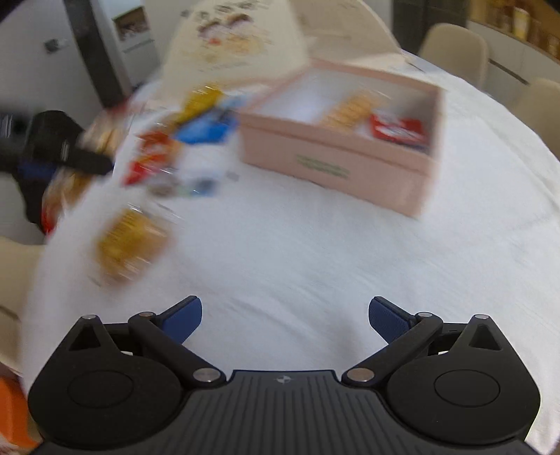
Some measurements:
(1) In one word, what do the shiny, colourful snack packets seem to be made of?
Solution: Plastic
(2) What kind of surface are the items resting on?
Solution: A white-covered table
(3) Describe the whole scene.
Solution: A pale table holds a pink, open-topped box with a few items inside, and several colourful packets lie to its left. Two black gripper fingers reach in from the bottom of the view, and a blurry dark object holding something enters from the left. Light-coloured chairs stand around the table in the background.
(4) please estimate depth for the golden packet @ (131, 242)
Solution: 20.7 cm
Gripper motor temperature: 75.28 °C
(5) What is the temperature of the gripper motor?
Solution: The gripper motor is at 75.28 °C.
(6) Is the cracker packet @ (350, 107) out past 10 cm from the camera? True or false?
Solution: true
